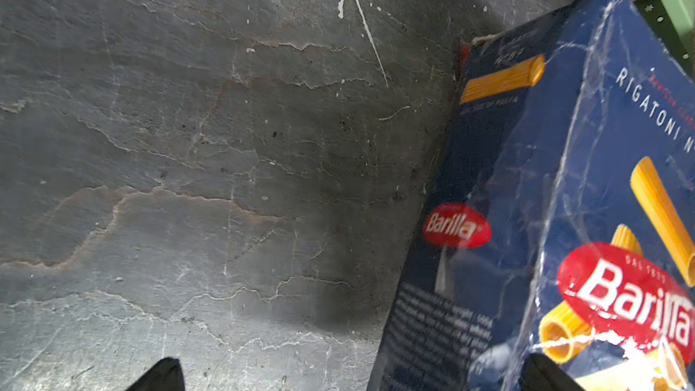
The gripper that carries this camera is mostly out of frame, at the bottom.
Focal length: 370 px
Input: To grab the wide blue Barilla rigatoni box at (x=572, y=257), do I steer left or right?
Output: Right
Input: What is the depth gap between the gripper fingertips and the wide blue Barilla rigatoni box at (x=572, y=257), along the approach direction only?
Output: 62 mm
